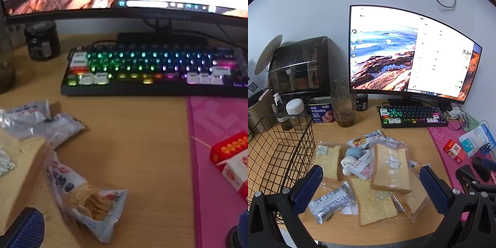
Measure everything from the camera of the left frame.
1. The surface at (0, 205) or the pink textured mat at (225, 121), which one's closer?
the surface at (0, 205)
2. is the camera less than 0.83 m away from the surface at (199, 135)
yes
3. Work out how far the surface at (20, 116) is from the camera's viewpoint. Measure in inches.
~12.7 in
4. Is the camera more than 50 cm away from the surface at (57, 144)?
no
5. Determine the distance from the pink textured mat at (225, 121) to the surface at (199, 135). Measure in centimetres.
~5.0 cm
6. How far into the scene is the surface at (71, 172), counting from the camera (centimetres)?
~26.9 cm
